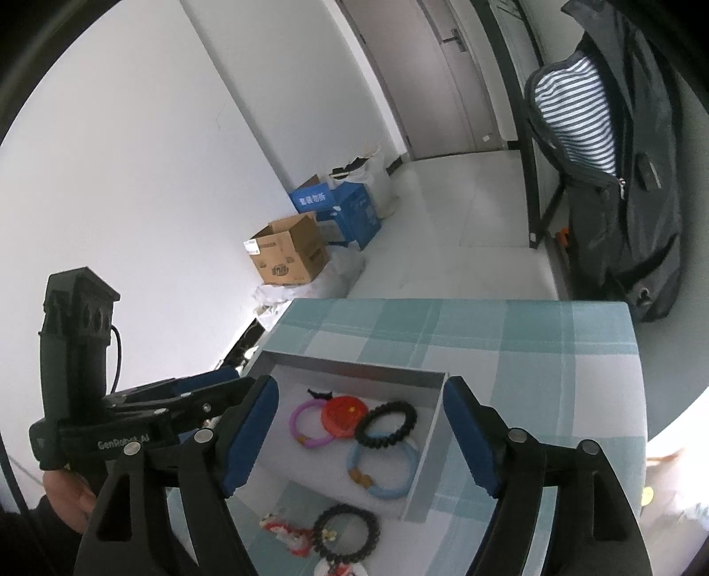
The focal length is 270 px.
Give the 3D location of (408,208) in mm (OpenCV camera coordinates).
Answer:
(267, -568, 1478)

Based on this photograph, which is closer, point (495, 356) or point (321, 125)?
point (495, 356)

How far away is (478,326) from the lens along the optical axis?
0.827 ft

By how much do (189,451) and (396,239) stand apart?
128.0 centimetres

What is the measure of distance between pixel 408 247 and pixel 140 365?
120.1 cm

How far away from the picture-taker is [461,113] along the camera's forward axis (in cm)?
166.5

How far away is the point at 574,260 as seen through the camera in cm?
28.6

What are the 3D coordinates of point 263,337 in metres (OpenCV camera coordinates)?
(-0.419, 0.130, 1.105)

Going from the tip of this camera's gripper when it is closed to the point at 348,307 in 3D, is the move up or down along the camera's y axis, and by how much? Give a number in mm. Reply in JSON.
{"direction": "up", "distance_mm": 36}

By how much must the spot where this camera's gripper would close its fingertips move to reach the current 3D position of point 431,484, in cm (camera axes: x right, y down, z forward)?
(4.4, 7.8, 1.6)

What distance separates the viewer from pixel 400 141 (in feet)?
6.78

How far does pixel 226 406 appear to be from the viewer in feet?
0.45

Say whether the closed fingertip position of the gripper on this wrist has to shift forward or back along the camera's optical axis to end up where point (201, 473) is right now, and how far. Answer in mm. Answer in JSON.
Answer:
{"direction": "back", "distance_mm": 76}

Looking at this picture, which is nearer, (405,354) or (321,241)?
(405,354)

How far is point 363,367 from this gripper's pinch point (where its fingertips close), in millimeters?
71

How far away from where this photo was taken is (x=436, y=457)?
14.8 centimetres

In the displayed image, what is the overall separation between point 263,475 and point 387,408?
0.14 metres

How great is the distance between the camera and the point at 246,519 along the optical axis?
0.18m

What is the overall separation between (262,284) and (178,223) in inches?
17.90

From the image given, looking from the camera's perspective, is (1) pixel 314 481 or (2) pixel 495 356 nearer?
(1) pixel 314 481

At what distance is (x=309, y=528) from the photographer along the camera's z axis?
0.16m

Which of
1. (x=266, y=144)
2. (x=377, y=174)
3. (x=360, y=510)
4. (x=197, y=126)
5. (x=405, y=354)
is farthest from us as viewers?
(x=377, y=174)

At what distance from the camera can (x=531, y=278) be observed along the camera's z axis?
77.7 centimetres

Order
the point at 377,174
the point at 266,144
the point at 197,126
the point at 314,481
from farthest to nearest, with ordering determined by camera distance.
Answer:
1. the point at 377,174
2. the point at 266,144
3. the point at 197,126
4. the point at 314,481

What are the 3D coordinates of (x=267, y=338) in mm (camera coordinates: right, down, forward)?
(-134, 44, 368)

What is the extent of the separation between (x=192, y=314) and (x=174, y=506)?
846 millimetres

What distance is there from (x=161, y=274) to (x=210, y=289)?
217 millimetres
